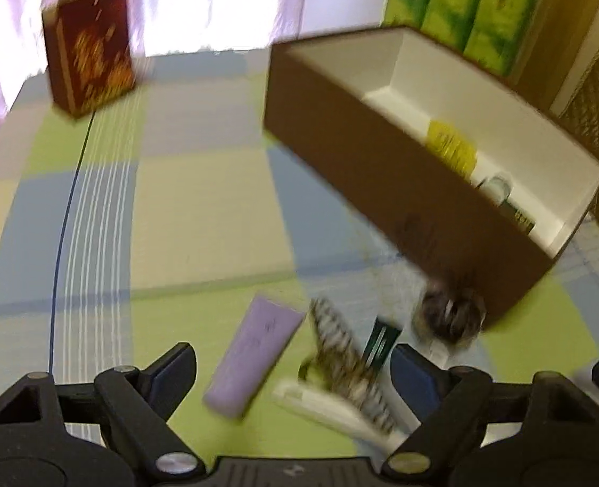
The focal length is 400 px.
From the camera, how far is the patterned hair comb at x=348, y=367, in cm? 26.8 cm
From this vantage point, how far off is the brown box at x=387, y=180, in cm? 34.8 cm
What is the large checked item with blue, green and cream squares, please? It appears to be a tablecloth covering the table.
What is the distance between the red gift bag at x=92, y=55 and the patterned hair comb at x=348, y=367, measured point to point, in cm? 44.3 cm
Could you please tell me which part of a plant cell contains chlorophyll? Chlorophyll is found in the chloroplasts.
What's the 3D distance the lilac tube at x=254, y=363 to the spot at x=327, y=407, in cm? 6.0 cm
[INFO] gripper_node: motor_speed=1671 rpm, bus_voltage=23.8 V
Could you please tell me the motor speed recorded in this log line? The recorded motor speed is 1671 rpm.
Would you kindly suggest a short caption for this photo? Small items and boxes on a table
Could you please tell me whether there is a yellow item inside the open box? Yes, there is a yellow item inside the open box.
